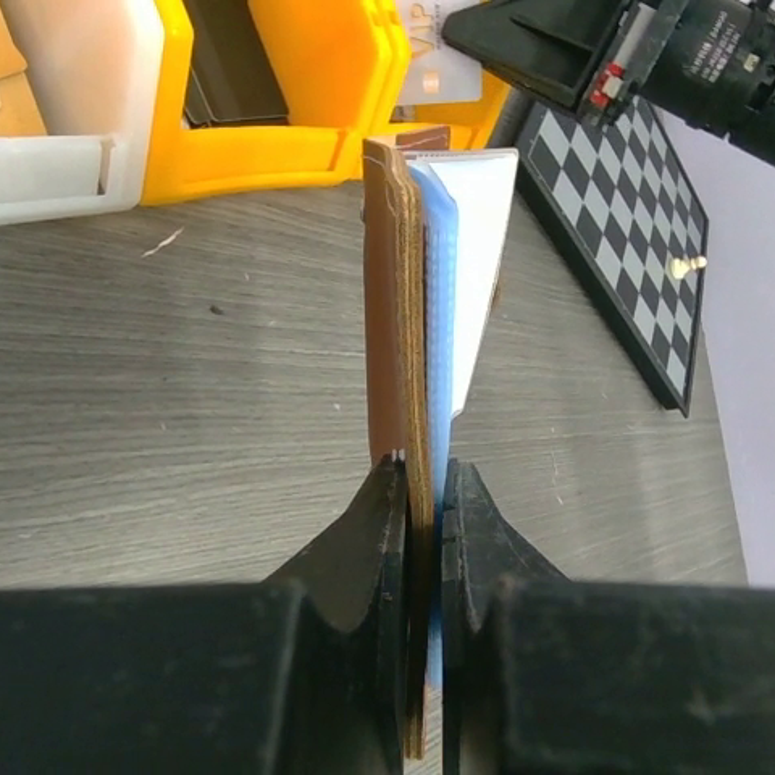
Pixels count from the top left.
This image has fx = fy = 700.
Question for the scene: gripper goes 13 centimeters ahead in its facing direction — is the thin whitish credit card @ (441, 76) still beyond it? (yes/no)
Yes
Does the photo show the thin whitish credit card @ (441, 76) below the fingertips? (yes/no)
No
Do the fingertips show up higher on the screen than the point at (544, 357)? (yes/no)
No
